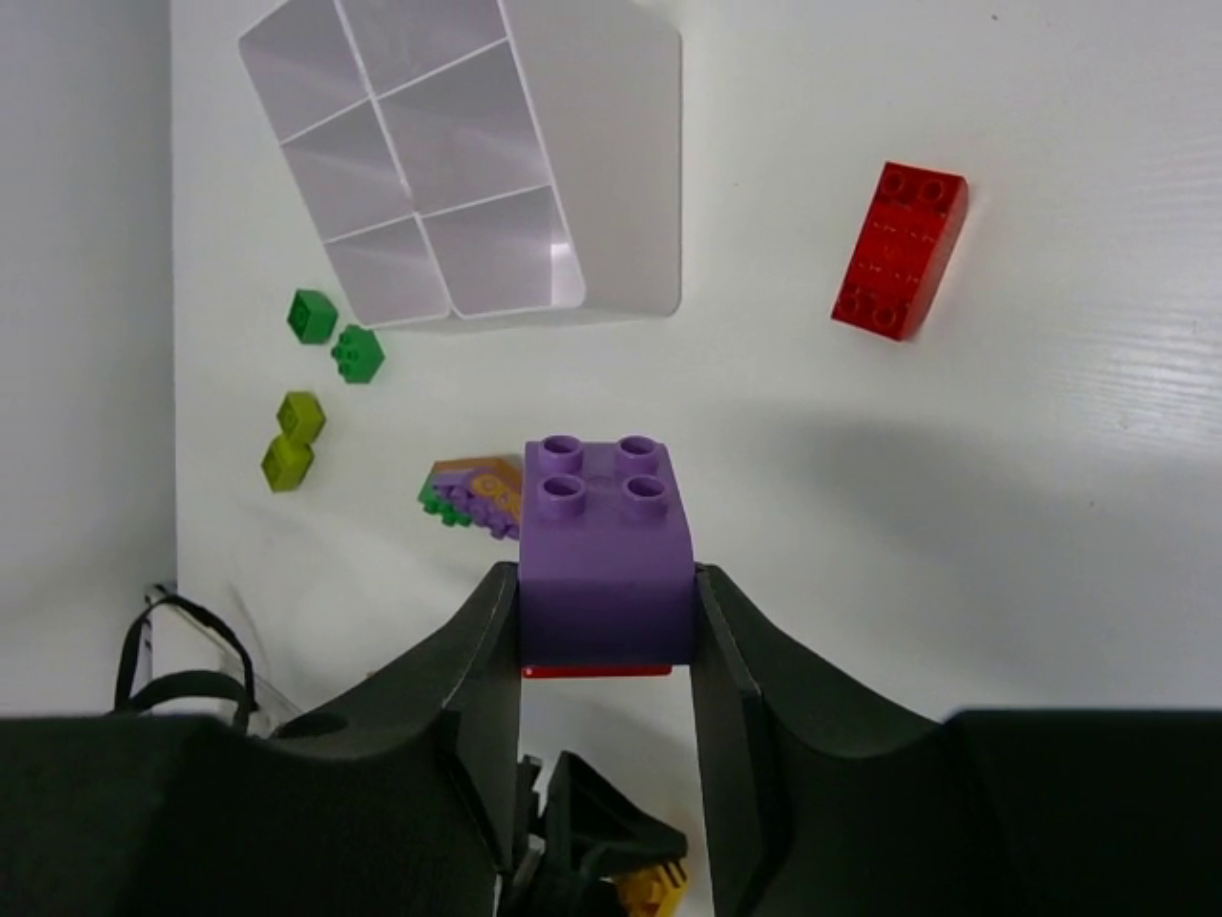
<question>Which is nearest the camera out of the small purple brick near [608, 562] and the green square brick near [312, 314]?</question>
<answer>the small purple brick</answer>
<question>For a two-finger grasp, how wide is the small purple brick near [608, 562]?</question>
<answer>about 1.2 inches</answer>
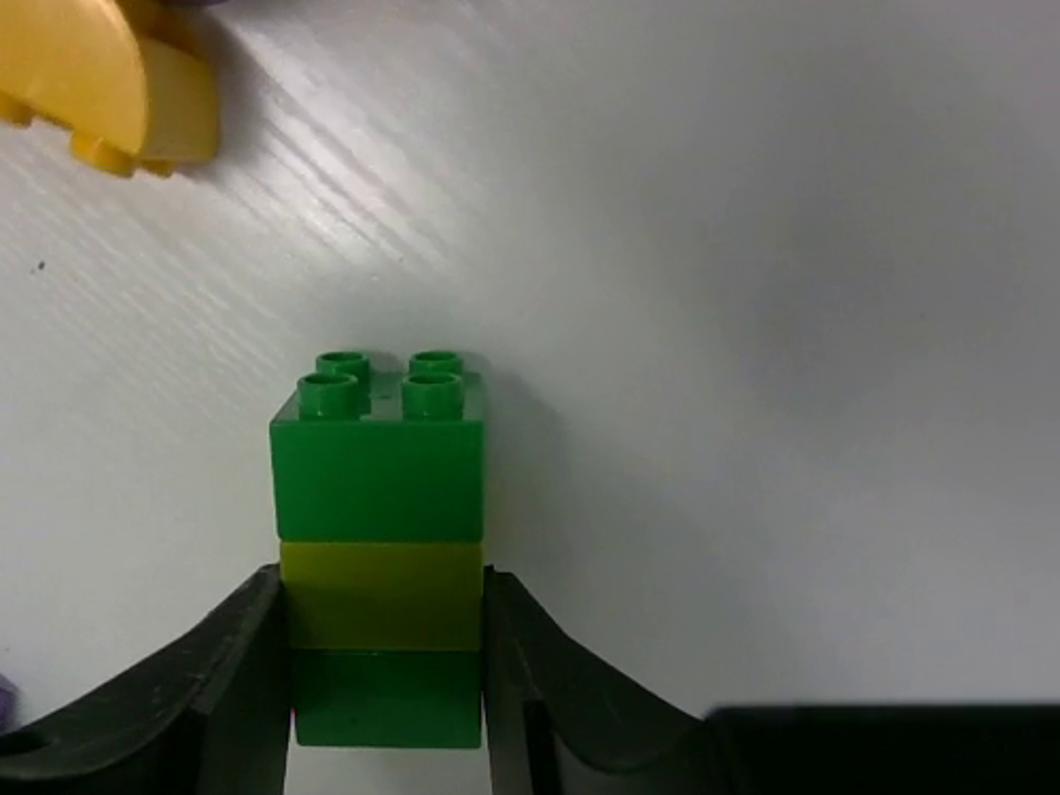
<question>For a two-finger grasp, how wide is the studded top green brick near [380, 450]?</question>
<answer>about 1.2 inches</answer>
